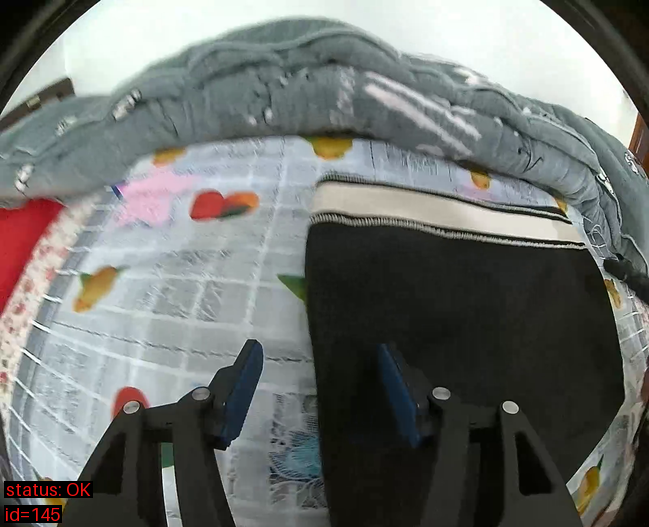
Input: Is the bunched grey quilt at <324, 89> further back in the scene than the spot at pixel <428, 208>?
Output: Yes.
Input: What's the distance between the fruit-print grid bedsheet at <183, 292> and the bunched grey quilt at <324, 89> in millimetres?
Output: 289mm.
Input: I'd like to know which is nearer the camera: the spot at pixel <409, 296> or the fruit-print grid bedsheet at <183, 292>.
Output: The spot at pixel <409, 296>.
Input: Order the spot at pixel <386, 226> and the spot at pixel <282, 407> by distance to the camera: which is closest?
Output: The spot at pixel <282, 407>.
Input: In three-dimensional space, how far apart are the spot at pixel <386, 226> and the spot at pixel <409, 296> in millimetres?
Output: 57mm.
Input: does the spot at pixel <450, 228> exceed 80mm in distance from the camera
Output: Yes.
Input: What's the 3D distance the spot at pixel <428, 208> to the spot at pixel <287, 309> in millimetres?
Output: 136mm.
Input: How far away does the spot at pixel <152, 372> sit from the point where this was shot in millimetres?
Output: 140mm.
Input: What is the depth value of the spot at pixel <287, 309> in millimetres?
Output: 176mm.
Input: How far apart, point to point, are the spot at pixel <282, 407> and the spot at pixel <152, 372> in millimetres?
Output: 97mm.
